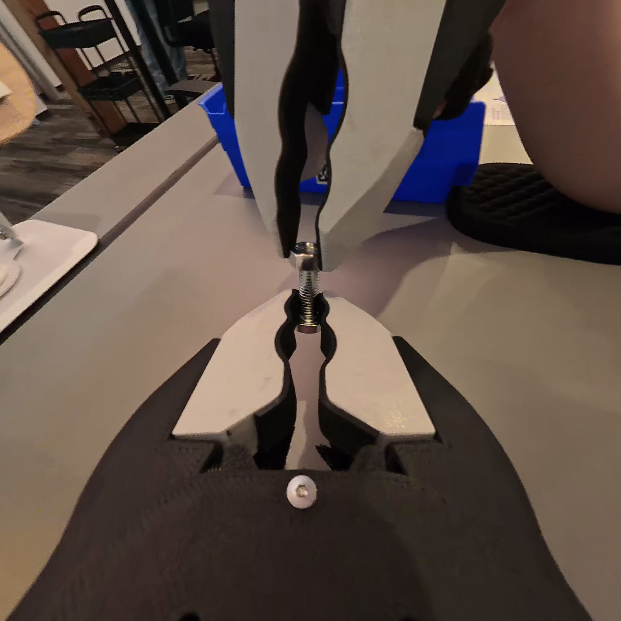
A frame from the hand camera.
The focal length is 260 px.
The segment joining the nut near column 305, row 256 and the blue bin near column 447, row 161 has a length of 238 mm.
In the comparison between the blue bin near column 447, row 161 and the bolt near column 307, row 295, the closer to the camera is the bolt.
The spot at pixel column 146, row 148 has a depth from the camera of 474 mm.
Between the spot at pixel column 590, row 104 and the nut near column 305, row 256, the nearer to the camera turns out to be the nut near column 305, row 256.
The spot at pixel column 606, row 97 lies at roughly 181 mm from the camera.
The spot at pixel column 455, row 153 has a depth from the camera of 250 mm.
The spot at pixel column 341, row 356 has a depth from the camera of 86 mm.
